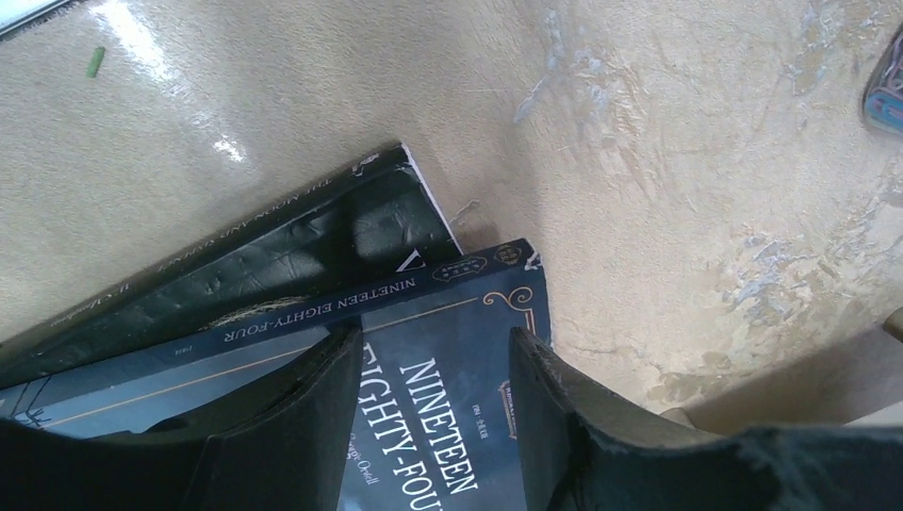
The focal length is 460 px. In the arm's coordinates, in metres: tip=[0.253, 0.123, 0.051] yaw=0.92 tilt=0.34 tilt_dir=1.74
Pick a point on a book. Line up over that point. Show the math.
Book: at (356, 229)
Spot straight below the gripper: (429, 319)
Error right in the image: about -0.020 m
Error up in the image: about 0.028 m
Image right, in the arm's axes = (cos(yaw), sin(yaw)) = (cos(0.92), sin(0.92)) = (0.606, 0.796)
Image up, in the arm's axes = (-sin(yaw), cos(yaw)) = (-0.796, 0.606)
Move = error right * image right + error up * image up = -0.020 * (0.606, 0.796) + 0.028 * (-0.796, 0.606) = (-0.034, 0.001) m
Goal = tip + move = (0.253, 0.123) + (-0.034, 0.001) = (0.219, 0.124) m
Length of the move = sqrt((-0.034)^2 + 0.001^2) = 0.034 m
Lined up before the move (within 0.02 m)? 0.034 >= 0.02, so no
